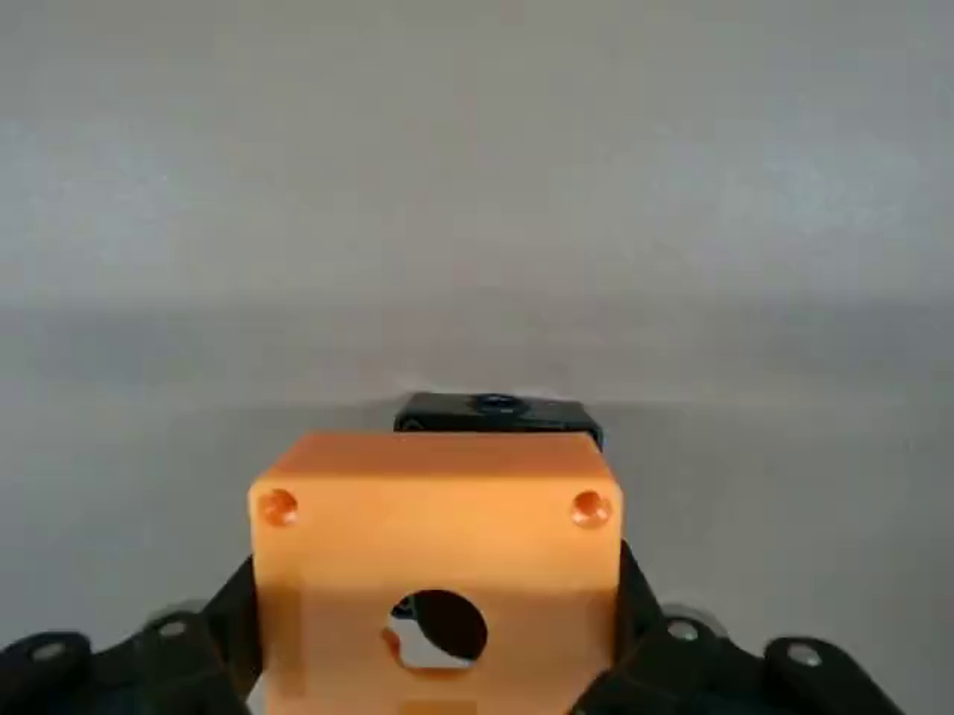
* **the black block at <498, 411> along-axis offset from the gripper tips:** 1.9 inches
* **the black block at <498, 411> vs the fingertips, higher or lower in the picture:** higher
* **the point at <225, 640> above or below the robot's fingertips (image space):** below
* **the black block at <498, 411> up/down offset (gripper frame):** 1.1 inches up
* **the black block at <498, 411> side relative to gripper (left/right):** right
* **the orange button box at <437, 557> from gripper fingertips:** 1.6 inches
